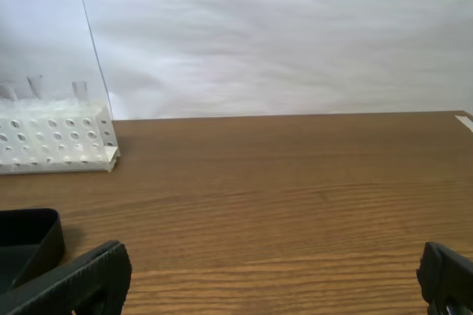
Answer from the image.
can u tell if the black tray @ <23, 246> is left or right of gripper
left
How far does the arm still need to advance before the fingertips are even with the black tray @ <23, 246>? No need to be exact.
~0.13 m
